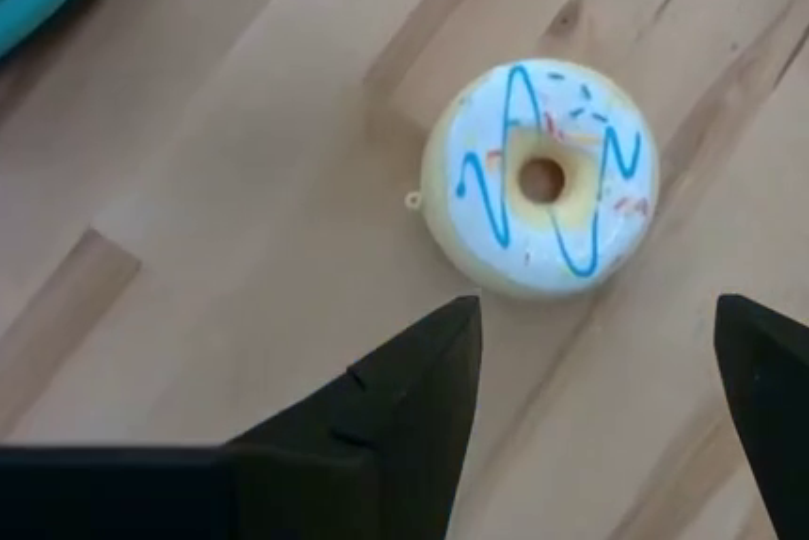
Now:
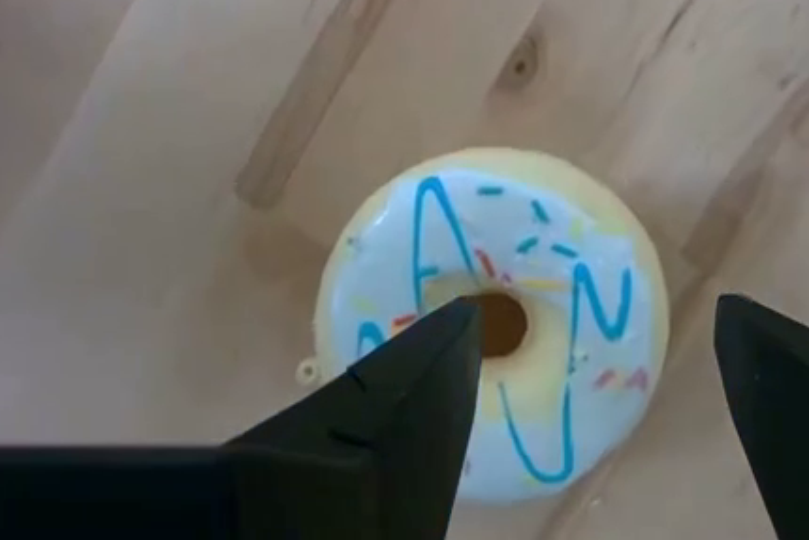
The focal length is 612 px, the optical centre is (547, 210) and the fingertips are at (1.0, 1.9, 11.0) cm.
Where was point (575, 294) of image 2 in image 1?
[605, 146]
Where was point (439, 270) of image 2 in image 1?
[519, 122]
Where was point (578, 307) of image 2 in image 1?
[606, 155]
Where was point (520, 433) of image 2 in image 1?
[563, 238]
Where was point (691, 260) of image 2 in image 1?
[670, 160]
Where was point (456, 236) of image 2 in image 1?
[532, 102]
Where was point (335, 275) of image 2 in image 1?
[449, 122]
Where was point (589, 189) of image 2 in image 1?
[614, 87]
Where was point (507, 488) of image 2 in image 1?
[551, 278]
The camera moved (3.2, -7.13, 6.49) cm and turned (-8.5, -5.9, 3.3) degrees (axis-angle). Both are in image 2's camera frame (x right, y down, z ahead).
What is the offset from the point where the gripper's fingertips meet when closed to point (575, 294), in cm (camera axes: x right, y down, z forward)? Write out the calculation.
In image 1: (605, 146)
Lens distortion: small
Without the rotation = (605, 146) rotated by (8.5, 5.9, -3.3) degrees = (665, 45)
Parallax in y = 45 - 294 = -249 px
Pixels from centre = 45 - 210 = -165 px
Depth = (focal length * move down - pixels from centre * move ahead) / parallax = (612 * (-7.13) - (-165) * 6.49) / (-249) = (-4363.56 - (-1070.85)) / (-249) = -3292.71 / (-249) = 13.2 cm
Right of the camera = (x - centre x) * depth / focal length = (575 - 547) * 13.2 / 612 = 0.6 cm
Down from the camera = (y - centre y) * depth / focal length = (294 - 210) * 13.2 / 612 = 1.8 cm
Offset = (right, down, depth) - fingertips = (0.6, 1.8, 13.2) - (1.0, 1.9, 11.0) = (-0.4, -0.1, 2.2) cm
Between the fingers? no
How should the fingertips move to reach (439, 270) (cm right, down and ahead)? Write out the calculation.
In image 1: (519, 122)
Lens distortion: small
Without the rotation = (519, 122) rotated by (8.5, 5.9, -3.3) degrees = (574, 27)
Parallax in y = 27 - 270 = -243 px
Pixels from centre = 27 - 210 = -183 px
Depth = (focal length * move down - pixels from centre * move ahead) / parallax = (612 * (-7.13) - (-183) * 6.49) / (-243) = (-4363.56 - (-1187.67)) / (-243) = -3175.89 / (-243) = 13.1 cm
Right of the camera = (x - centre x) * depth / focal length = (439 - 547) * 13.1 / 612 = -2.3 cm
Down from the camera = (y - centre y) * depth / focal length = (270 - 210) * 13.1 / 612 = 1.3 cm
Offset = (right, down, depth) - fingertips = (-2.3, 1.3, 13.1) - (1.0, 1.9, 11.0) = (-3.3, -0.6, 2.1) cm
Between the fingers? no
